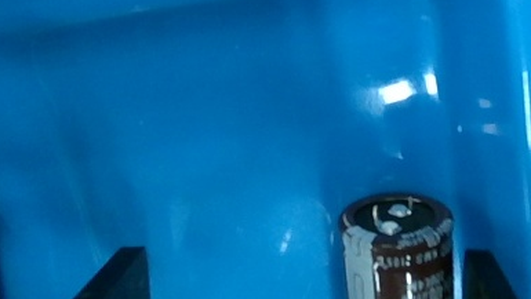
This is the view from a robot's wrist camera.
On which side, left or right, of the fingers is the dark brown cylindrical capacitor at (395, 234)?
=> Right.
